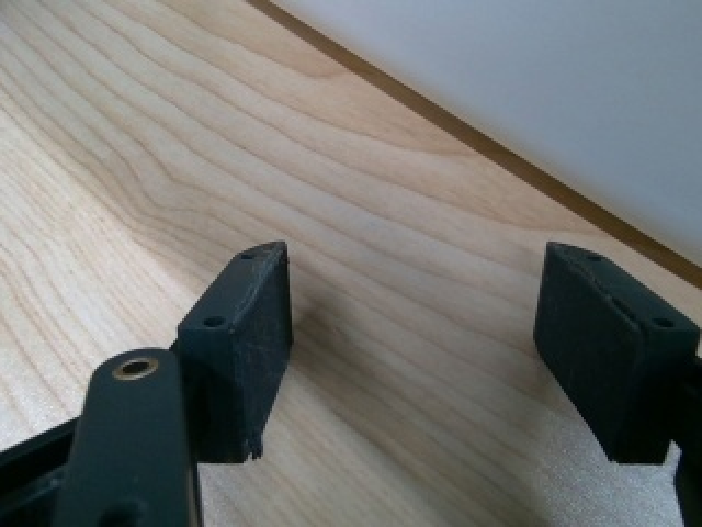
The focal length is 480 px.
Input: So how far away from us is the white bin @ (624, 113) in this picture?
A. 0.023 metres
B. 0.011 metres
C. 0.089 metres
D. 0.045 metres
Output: C
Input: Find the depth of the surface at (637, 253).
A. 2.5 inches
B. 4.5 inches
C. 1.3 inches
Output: B
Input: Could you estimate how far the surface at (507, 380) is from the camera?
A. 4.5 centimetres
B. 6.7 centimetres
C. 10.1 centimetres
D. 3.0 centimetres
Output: C
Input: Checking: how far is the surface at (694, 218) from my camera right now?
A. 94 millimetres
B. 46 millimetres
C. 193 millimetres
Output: A
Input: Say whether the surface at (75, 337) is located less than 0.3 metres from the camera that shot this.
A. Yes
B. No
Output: A
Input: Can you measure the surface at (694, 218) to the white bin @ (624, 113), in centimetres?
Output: 2.7 centimetres.
